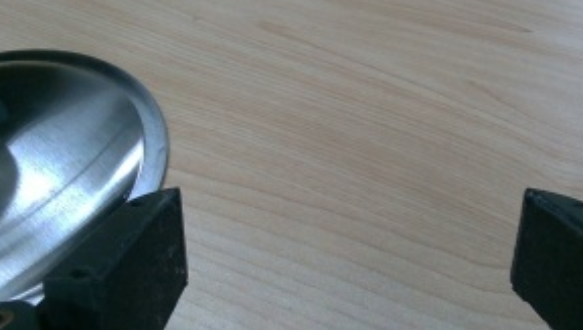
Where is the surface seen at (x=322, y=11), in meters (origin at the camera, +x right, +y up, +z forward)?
(0.018, 0.087, 0.252)

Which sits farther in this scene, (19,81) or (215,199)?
(19,81)

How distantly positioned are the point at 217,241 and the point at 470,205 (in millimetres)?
101

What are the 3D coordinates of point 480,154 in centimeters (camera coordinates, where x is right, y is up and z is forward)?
(8.3, 0.4, 19.0)

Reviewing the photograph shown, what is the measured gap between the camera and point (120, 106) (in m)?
0.204

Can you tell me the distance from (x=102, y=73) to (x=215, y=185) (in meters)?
0.086

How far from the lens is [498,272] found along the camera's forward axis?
0.157m

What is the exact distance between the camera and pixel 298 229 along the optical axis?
6.63 inches

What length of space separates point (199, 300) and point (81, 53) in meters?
0.144

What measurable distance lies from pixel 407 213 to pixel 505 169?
0.166ft

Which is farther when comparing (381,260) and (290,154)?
(290,154)

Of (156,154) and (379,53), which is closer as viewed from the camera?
(156,154)

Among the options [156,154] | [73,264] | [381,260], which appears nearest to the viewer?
[73,264]

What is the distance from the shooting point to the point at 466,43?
0.236 metres

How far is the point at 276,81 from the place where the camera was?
21.8cm

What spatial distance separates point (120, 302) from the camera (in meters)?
0.070

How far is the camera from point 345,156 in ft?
0.622

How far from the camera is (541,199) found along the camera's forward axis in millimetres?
88

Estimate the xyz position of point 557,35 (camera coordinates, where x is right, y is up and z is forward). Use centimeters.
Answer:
(14.8, 7.2, 24.0)

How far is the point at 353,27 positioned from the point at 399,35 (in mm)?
26

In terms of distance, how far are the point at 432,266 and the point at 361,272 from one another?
2.7 cm

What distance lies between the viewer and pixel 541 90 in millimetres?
215

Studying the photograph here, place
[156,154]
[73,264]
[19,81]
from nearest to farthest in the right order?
1. [73,264]
2. [156,154]
3. [19,81]
